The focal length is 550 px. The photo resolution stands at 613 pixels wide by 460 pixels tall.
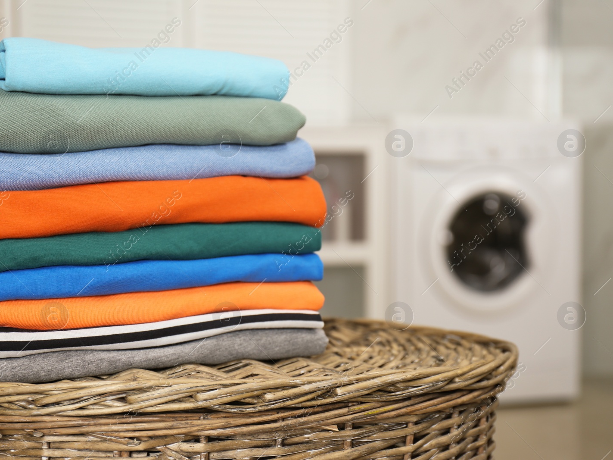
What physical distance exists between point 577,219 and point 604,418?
0.68m

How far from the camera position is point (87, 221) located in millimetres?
520

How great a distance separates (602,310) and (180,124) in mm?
2075

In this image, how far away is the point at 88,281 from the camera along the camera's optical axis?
1.70ft

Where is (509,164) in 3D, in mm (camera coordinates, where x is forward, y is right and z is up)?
(1883, 706, 229)

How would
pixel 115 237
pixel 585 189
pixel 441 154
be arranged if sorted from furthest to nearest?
pixel 585 189, pixel 441 154, pixel 115 237

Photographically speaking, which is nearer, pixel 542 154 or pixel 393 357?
pixel 393 357

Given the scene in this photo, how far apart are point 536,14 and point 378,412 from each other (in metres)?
2.58

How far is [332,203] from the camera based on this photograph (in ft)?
6.76

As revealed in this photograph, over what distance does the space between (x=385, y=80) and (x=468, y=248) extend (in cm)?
94

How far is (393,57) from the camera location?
2.42m

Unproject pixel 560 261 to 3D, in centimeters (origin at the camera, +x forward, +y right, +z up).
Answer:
(193, 91, -11)

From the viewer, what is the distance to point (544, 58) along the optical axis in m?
2.54

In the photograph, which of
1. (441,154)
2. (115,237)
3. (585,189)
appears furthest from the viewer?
(585,189)

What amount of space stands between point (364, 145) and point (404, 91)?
629 millimetres

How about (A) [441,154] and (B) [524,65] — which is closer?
(A) [441,154]

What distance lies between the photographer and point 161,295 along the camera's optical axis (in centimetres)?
55

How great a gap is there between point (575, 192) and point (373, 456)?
178 cm

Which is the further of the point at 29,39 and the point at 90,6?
the point at 90,6

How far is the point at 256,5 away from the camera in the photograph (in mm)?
2159

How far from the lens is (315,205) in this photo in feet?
2.08

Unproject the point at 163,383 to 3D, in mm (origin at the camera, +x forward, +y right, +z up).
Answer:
(423, -111, -119)

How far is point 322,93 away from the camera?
7.20ft
